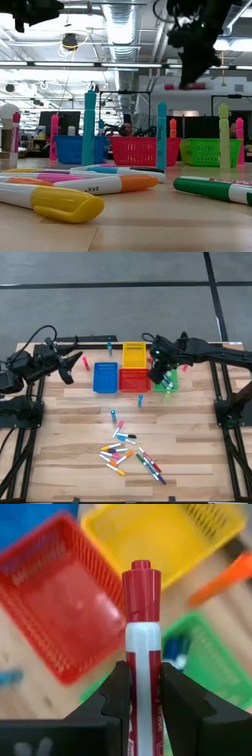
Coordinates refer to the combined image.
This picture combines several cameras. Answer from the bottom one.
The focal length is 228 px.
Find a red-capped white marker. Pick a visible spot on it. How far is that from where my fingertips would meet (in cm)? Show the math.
Where the fingertips would meet: at (144, 669), depth ≈ 10.9 cm
Red-capped white marker: at (140, 650), depth ≈ 9.5 cm
Ahead = object depth - fingertip depth = 9.5 - 10.9 = -1.4 cm
Right of the fingertips ≈ -0.3 cm
Down from the fingertips ≈ -1.0 cm
Total distance = sqrt(ahead^2 + right^2 + down^2) = sqrt((-1.4)^2 + (-0.3)^2 + (-1.0)^2) = 1.7 cm
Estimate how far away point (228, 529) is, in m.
0.269
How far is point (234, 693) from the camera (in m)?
0.252
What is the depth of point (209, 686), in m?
0.282
